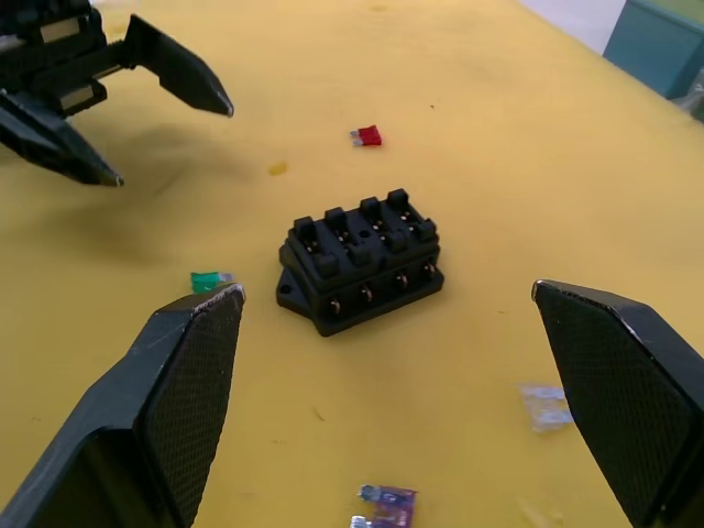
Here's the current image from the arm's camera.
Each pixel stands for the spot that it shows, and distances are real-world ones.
Please determine how far apart the spot at pixel (408,235) and the spot at pixel (54,128) are.

16.6 cm

distance from camera to the spot at pixel (382,33)?

41.4 cm

What's the z-distance of the spot at pixel (345,233) from the camera?

19.3 cm

Give the 3D distance separating the spot at pixel (382,33) and the spot at pixel (345,233).

30.6 cm

Determine whether the spot at pixel (620,33) or the spot at pixel (186,279) is closer to the camera.

the spot at pixel (186,279)

Identify the one closer to the camera: the spot at pixel (408,235) or the spot at pixel (667,477).

the spot at pixel (667,477)

The spot at pixel (667,477) from the spot at pixel (186,279), distance?

18.8 cm

